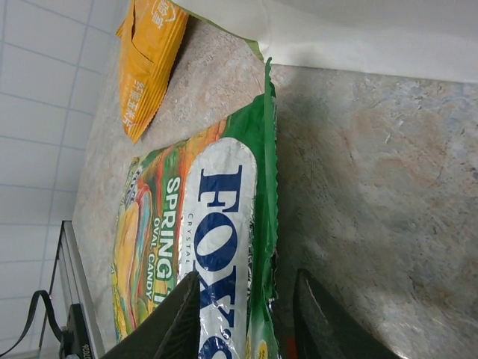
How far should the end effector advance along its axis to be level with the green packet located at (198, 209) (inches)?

The forward distance from the fingertips along the gripper's pointing direction to the green packet located at (198, 209) is 1.2in.

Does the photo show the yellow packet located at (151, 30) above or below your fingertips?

In the photo, the yellow packet located at (151, 30) is above the fingertips.

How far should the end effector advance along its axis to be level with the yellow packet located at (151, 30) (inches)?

The forward distance from the fingertips along the gripper's pointing direction to the yellow packet located at (151, 30) is 5.7in.

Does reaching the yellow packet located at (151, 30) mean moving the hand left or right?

Compared with the jaws, the yellow packet located at (151, 30) is off to the left.

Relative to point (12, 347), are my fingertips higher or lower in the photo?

In the photo, the fingertips appear higher than point (12, 347).

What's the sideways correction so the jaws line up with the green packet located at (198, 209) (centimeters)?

The left/right displacement of the green packet located at (198, 209) relative to the tool tip is 2.0cm left.

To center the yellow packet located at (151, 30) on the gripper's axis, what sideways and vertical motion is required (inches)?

The sideways and vertical offset from the gripper's axis to the yellow packet located at (151, 30) is 2.5in left and 3.1in up.

